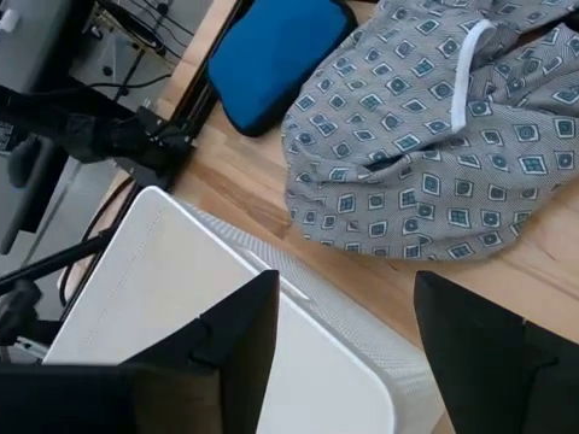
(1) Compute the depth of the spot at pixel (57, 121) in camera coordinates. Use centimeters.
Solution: approx. 57.1 cm
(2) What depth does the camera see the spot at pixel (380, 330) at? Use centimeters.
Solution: approx. 37.2 cm
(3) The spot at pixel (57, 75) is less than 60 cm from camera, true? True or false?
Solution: false
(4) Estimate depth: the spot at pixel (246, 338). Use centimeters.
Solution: approx. 7.1 cm
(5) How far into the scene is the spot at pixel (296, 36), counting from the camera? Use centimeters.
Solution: approx. 56.8 cm
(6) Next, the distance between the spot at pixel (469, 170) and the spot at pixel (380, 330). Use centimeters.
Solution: approx. 16.9 cm
